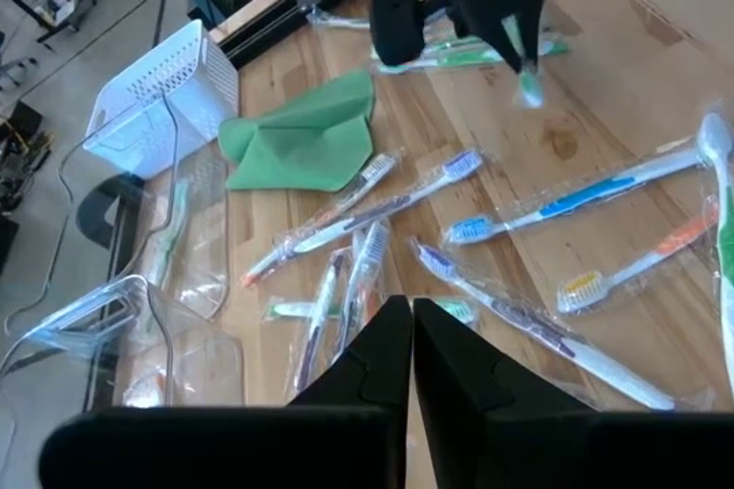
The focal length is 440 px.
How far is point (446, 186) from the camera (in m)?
0.36
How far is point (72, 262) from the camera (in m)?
2.44
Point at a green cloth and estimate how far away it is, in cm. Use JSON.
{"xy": [302, 147], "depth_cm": 44.5}
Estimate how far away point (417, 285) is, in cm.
32.5
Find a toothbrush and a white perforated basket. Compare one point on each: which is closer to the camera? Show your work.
Toothbrush: pixel (476, 228), depth: about 31.4 cm
White perforated basket: pixel (171, 69), depth: about 61.6 cm
Compare the depths: 31.4 < 61.6
Answer: toothbrush
